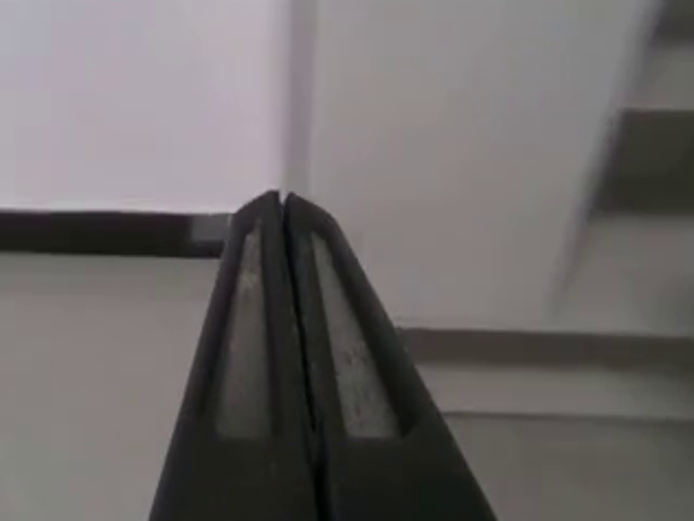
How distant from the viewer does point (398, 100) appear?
0.486 meters

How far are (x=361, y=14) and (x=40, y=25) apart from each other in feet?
1.222

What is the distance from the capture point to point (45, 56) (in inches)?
26.25

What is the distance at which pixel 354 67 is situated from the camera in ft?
1.533

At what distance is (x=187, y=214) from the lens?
78.5 cm

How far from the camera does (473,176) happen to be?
53.3cm

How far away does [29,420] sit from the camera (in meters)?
0.640

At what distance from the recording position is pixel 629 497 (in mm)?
671

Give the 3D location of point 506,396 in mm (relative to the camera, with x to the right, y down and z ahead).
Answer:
(147, 128, 717)

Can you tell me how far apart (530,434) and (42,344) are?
48.7 centimetres

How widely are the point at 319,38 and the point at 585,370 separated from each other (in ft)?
1.516

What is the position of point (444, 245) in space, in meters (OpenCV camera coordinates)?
(0.072, -0.013, 0.570)

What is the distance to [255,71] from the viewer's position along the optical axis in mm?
699

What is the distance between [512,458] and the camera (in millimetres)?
685

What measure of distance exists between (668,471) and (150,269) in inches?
21.47

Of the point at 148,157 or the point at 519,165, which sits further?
the point at 148,157

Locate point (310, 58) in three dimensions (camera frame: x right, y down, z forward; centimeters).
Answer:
(-2.4, -13.0, 45.9)

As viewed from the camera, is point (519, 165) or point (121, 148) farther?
point (121, 148)

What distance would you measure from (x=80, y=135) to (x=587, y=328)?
1.706 feet

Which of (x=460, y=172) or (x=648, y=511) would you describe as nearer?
(x=460, y=172)

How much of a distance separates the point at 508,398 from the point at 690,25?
375 millimetres
